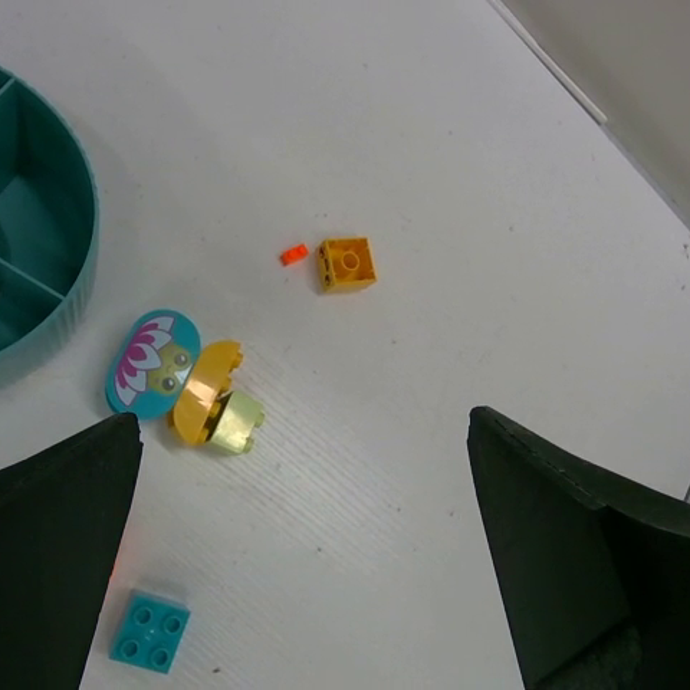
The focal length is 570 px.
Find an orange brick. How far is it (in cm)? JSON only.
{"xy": [345, 265], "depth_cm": 38.5}
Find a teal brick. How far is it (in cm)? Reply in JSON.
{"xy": [151, 630], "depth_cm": 28.9}
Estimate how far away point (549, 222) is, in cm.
48.1
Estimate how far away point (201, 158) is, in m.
0.38
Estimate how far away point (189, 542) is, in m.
0.32
